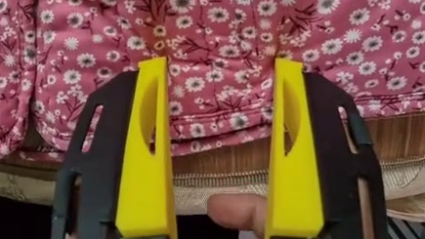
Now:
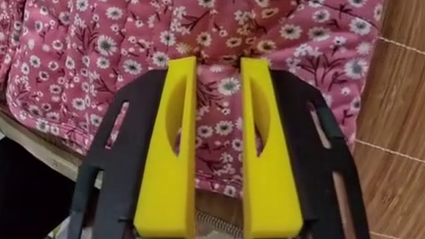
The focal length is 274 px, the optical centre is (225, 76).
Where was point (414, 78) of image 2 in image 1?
out of view
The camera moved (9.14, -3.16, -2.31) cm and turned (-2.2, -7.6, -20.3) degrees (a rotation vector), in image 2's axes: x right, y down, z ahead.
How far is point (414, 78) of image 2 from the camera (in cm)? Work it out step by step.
Same point in image 1: out of view, so can't triangulate
Depth by eye ≈ 17.0 cm
